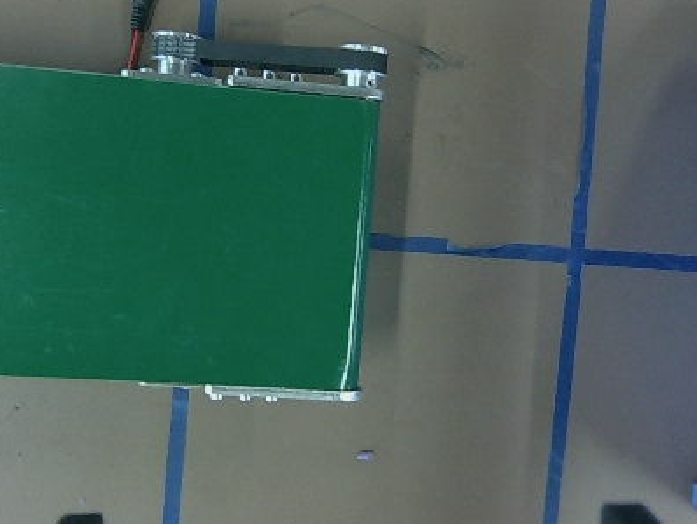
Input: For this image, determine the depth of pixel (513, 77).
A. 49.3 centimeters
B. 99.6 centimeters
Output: A
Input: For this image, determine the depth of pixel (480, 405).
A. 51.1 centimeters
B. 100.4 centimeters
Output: A
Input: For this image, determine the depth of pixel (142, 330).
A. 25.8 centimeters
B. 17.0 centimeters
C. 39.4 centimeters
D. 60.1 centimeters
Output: C
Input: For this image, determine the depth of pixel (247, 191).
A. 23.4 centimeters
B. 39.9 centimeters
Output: B
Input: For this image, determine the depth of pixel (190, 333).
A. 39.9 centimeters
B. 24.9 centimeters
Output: A
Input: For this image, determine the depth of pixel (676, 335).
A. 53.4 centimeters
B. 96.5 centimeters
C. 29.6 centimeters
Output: A
